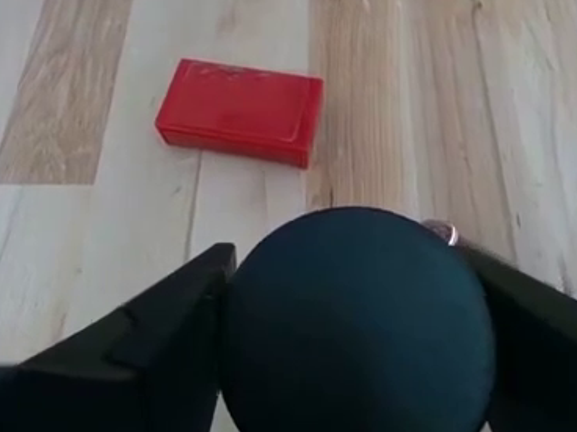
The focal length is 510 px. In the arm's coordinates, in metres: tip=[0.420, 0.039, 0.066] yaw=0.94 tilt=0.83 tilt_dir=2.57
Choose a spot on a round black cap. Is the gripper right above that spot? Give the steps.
Round black cap: at (358, 343)
Spot straight below the gripper: (343, 265)
Error right in the image ≈ 0.001 m
Error up in the image ≈ -0.019 m
Image right, in the arm's axes = (cos(yaw), sin(yaw)) = (cos(0.94), sin(0.94)) = (0.590, 0.808)
Image up, in the arm's axes = (-sin(yaw), cos(yaw)) = (-0.808, 0.590)
Move = error right × image right + error up × image up = 0.001 × (0.590, 0.808) + (-0.019) × (-0.808, 0.590) = (0.016, -0.010) m
New position = tip + move = (0.420, 0.039) + (0.016, -0.010) = (0.436, 0.029) m
Length of the move = √(0.016² + (-0.010)²) = 0.019 m
Lined up (within 0.02 m)? 0.019 < 0.02, so yes
